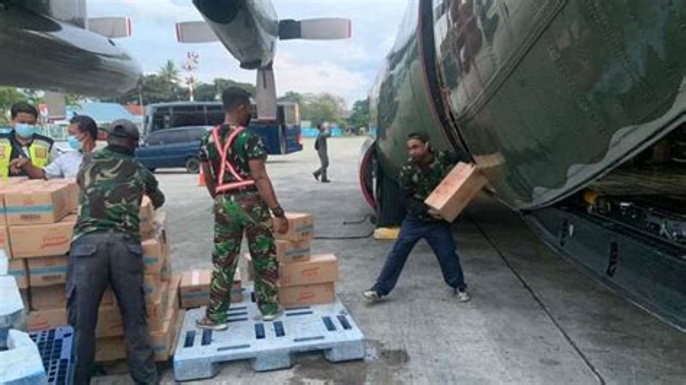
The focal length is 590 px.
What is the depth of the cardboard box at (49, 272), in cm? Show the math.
Opposite edges: (27, 270), (67, 270)
Actual size ~ 25.5 cm
Apparent size = 67 - 27 = 40 px
Depth = focal length * actual size / apparent size = 590 * 25.5 / 40 = 376.1 cm
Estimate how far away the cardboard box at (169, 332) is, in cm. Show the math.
Opposite edges: (177, 310), (162, 361)
Actual size ~ 34.9 cm
Apparent size = sqrt((177 - 162)**2 + (361 - 310)**2) = 53 px
Depth = focal length * actual size / apparent size = 590 * 34.9 / 53 = 388.5 cm
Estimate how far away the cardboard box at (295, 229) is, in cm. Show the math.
Opposite edges: (276, 234), (313, 234)
Actual size ~ 30.1 cm
Apparent size = 313 - 276 = 37 px
Depth = focal length * actual size / apparent size = 590 * 30.1 / 37 = 480.0 cm
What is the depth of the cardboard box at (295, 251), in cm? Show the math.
Opposite edges: (277, 251), (310, 251)
Actual size ~ 26.8 cm
Apparent size = 310 - 277 = 33 px
Depth = focal length * actual size / apparent size = 590 * 26.8 / 33 = 479.2 cm
